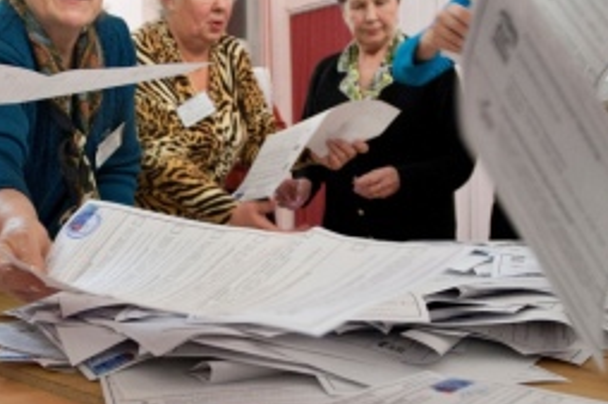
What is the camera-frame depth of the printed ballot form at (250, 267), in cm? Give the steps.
Edges: (55, 238), (430, 285)
Real size across the view ≈ 32.1 cm
Size in the image = √((430 - 55)² + (285 - 238)²) = 378 px
Focal length ≈ 770 px
Distance from the camera = focal length · real size / size in the image = 770 · 32.1 / 378 = 65.4 cm
